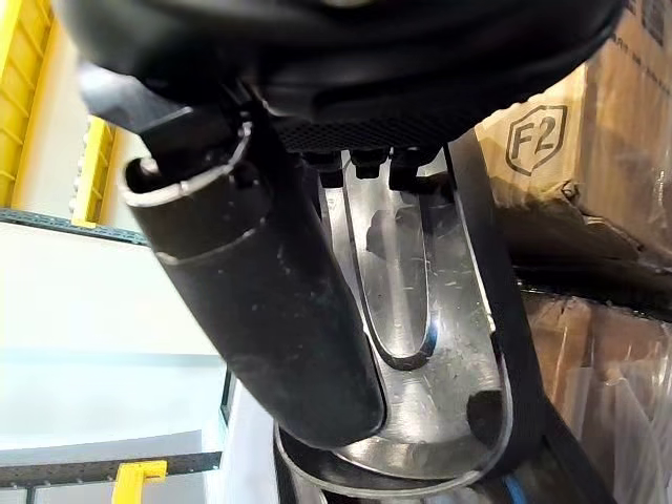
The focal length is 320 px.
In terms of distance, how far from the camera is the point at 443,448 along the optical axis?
126 millimetres

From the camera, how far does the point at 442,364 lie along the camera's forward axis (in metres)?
0.133

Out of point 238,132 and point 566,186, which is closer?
point 238,132

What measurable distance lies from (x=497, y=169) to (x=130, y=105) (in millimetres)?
150

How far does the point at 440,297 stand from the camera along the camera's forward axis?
135mm

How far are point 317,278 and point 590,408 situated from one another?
184 mm

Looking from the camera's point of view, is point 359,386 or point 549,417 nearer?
point 359,386

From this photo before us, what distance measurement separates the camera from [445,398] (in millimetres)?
129

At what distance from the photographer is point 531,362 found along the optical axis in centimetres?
10.2

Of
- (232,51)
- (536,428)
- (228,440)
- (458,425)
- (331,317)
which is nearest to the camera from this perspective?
(232,51)

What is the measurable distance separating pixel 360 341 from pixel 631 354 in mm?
199

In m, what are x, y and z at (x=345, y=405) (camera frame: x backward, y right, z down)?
(-0.082, 0.003, 0.038)

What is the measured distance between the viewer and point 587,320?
6.77 inches

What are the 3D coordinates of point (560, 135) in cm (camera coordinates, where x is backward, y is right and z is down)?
(-13.8, 9.8, -5.4)

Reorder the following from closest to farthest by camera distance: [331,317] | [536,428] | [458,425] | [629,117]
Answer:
[331,317]
[536,428]
[458,425]
[629,117]

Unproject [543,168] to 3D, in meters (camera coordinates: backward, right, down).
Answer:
(-0.139, 0.091, -0.040)

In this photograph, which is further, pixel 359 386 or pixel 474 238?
pixel 474 238

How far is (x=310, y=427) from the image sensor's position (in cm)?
8.5

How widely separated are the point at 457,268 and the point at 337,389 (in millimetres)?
76

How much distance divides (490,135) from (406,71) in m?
0.127

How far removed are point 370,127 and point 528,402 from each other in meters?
0.096

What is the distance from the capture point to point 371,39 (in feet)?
0.142

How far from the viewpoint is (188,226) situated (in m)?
0.052
